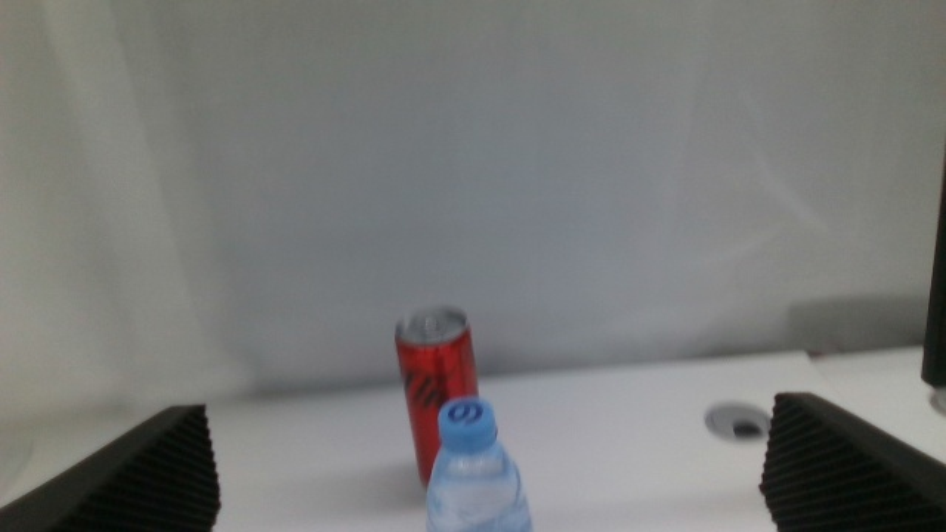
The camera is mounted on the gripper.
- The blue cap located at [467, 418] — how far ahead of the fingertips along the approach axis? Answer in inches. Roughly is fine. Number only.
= 8
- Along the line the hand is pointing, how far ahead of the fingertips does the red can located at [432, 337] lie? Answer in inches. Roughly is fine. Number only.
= 13
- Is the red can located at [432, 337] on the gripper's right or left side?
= left
